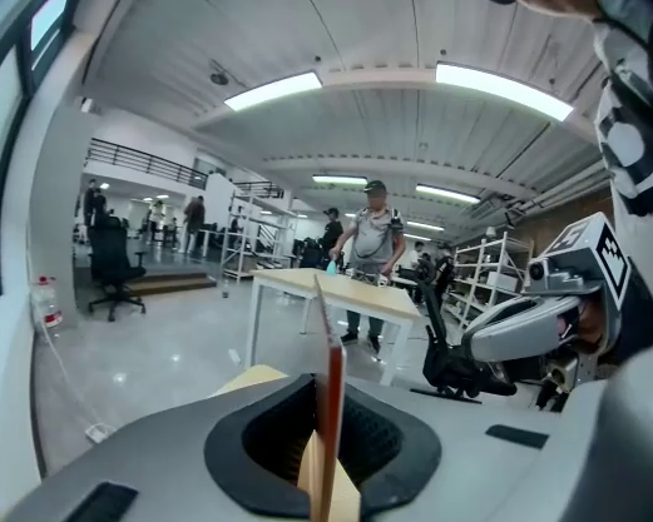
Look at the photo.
Along the viewing axis, point 197,297 lies beyond point 296,372 by 100 cm.
Along the viewing axis, point 307,134 lies beyond point 362,333 by 50 cm.
Along the viewing axis, point 326,164 lies beyond point 463,172 by 87 cm.
Relative to the camera, point 415,200 sits at a depth of 475 cm.
Measured point to point, point 307,134 and point 415,200 are 325 cm apart.
The 3D distance between point 463,172 and point 362,333 comes to 320 cm.
Point 296,372 and point 326,164 sit about 371 cm from each other.
